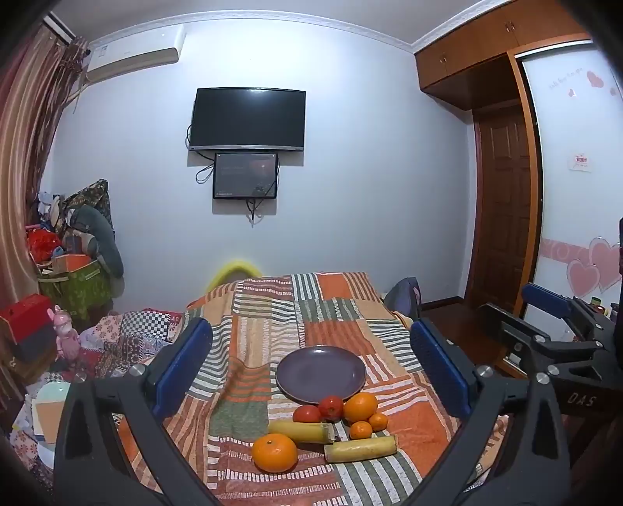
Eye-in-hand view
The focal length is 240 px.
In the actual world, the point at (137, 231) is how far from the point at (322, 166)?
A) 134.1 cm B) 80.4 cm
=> A) 134.1 cm
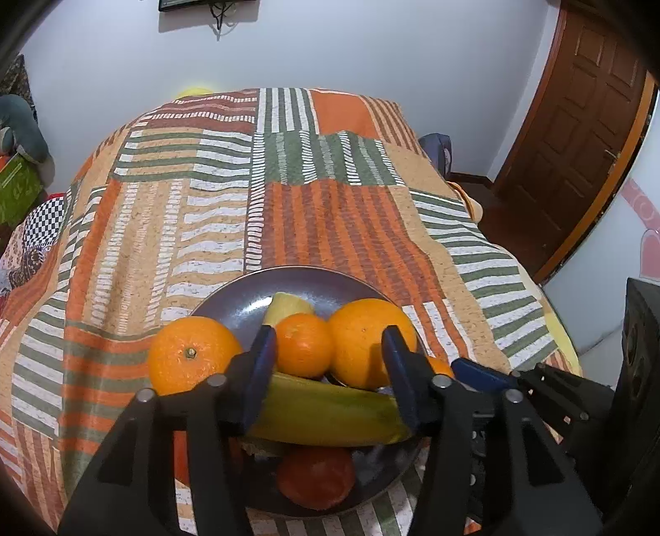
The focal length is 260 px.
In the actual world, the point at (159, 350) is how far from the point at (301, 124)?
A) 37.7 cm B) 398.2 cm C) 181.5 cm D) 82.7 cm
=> A) 37.7 cm
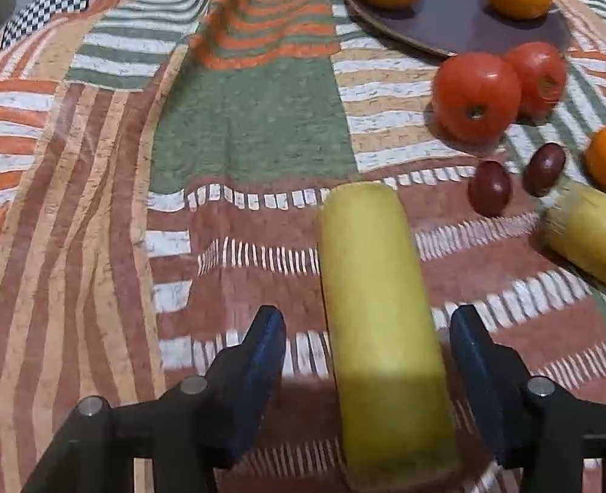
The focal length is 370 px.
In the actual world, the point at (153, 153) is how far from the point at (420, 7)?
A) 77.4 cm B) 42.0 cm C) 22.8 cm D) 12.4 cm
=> C) 22.8 cm
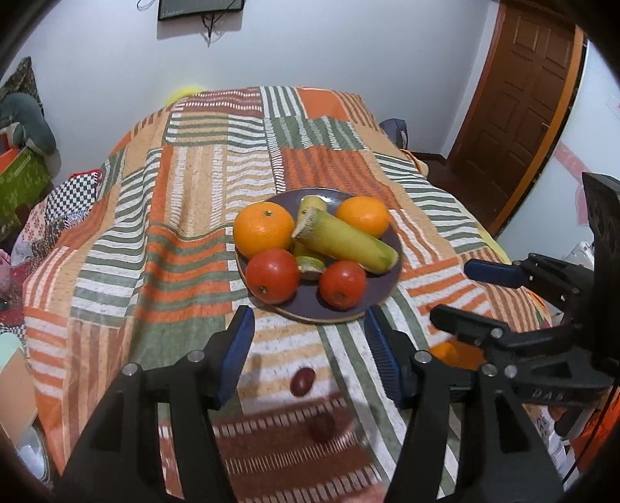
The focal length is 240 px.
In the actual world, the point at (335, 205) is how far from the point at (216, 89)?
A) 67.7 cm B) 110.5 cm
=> B) 110.5 cm
